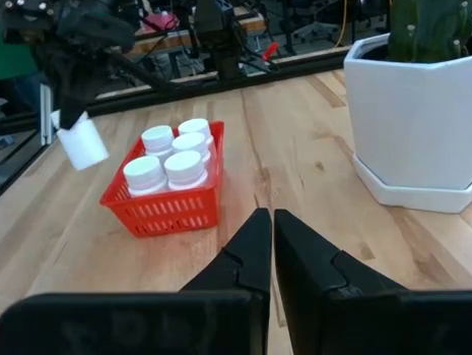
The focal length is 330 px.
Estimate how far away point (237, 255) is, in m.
0.07
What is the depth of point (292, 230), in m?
0.09
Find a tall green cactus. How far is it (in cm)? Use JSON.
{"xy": [432, 12], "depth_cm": 24.4}
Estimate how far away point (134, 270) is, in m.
0.31
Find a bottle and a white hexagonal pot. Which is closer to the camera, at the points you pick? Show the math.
Bottle: pixel (186, 172), depth ~ 30.2 cm
White hexagonal pot: pixel (427, 107), depth ~ 24.5 cm
Comparison: 24.5 < 30.2
Answer: white hexagonal pot
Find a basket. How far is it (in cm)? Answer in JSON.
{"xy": [173, 212], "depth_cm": 31.5}
